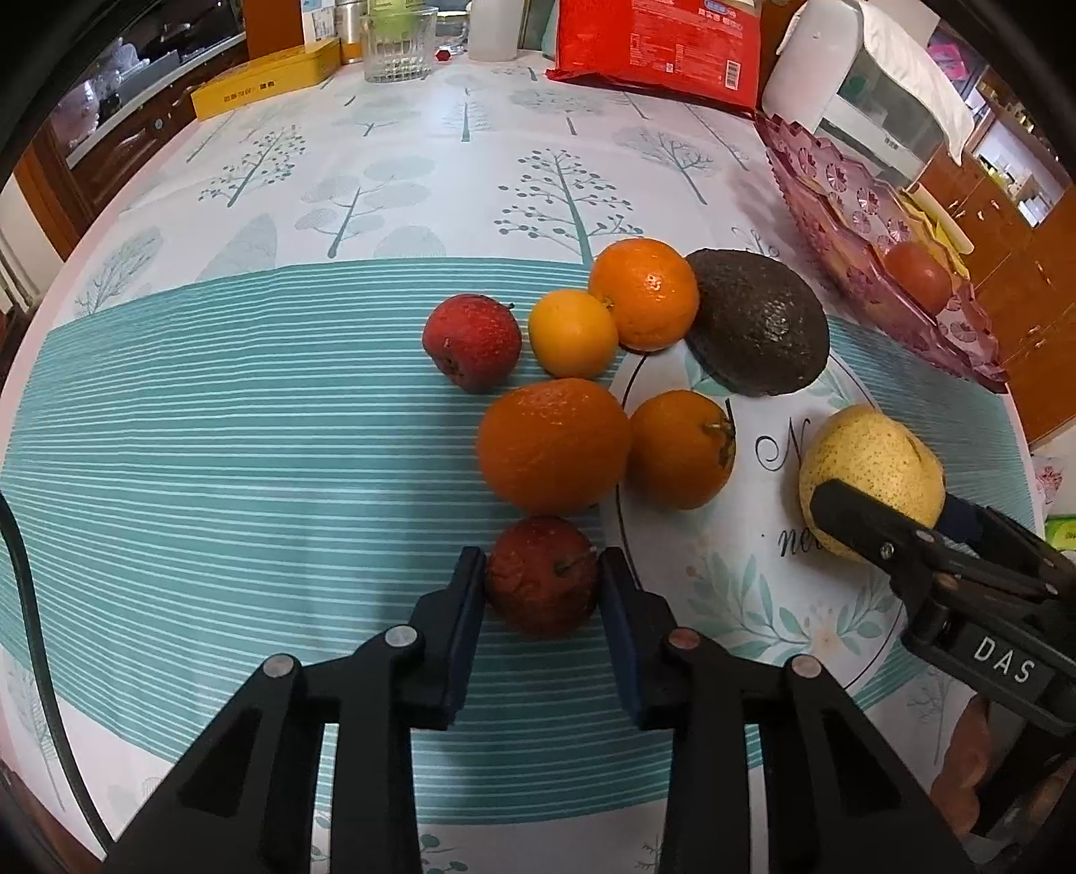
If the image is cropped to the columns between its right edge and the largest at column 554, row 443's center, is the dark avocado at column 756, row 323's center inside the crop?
Yes.

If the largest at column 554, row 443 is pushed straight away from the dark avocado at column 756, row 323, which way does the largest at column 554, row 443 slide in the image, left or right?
Left.

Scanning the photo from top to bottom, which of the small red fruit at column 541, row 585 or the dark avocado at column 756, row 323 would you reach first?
The dark avocado.

